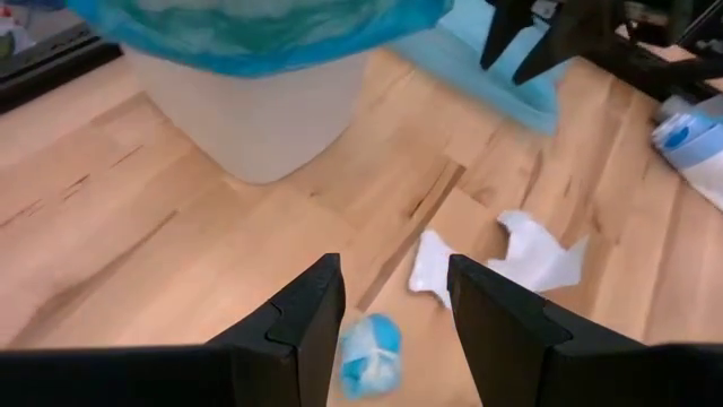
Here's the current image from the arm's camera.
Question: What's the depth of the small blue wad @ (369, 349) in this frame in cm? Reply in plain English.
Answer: The depth is 25.5 cm.

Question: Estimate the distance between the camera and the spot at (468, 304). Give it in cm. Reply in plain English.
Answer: The spot at (468, 304) sits about 8.8 cm away.

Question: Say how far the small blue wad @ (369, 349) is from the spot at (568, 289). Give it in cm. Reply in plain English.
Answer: I get 21.4 cm.

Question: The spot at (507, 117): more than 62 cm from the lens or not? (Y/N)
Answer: N

